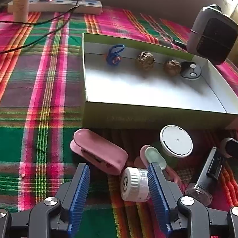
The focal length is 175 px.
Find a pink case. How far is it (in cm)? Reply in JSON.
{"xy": [100, 151], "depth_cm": 13.4}
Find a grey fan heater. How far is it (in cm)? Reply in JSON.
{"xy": [213, 33], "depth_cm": 31.1}
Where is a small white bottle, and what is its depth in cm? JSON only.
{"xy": [134, 184], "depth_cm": 12.0}
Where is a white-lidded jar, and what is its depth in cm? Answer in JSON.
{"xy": [176, 142], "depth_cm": 14.8}
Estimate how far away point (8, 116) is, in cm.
15.3
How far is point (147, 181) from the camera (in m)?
0.124
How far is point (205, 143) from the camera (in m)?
0.200
